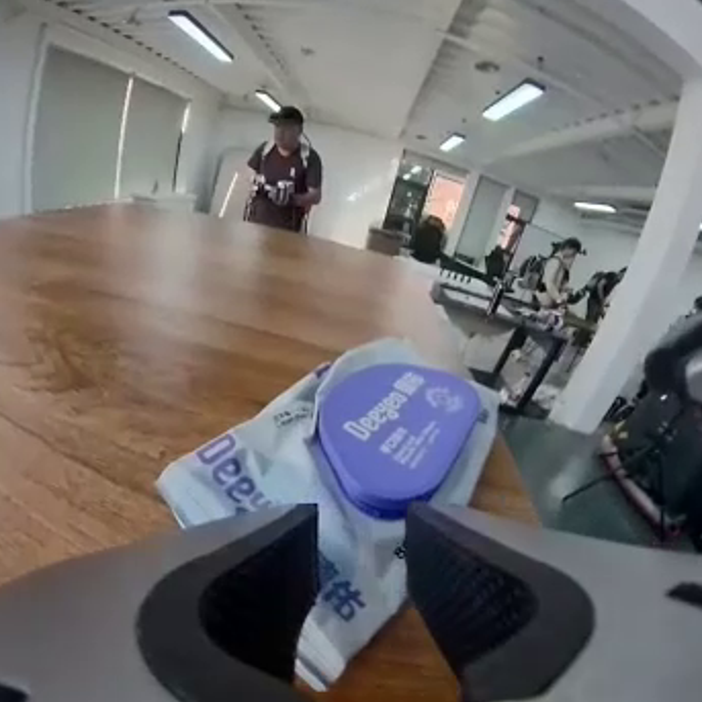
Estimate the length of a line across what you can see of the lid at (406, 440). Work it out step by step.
Physical size ≈ 8.0 cm
Endpoints: (324, 389), (452, 470)
Size in pixels = √((452 - 324)² + (470 - 389)²) = 151 px
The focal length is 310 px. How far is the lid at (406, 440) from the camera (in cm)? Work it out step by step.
Depth = focal length · physical size / size in pixels = 310 · 8.0 / 151 = 16.4 cm
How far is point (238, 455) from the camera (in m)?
0.131
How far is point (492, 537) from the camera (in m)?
0.077
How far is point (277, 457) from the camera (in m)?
0.134
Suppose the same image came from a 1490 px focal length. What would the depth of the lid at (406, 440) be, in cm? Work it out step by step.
Depth = focal length · physical size / size in pixels = 1490 · 8.0 / 151 = 78.9 cm
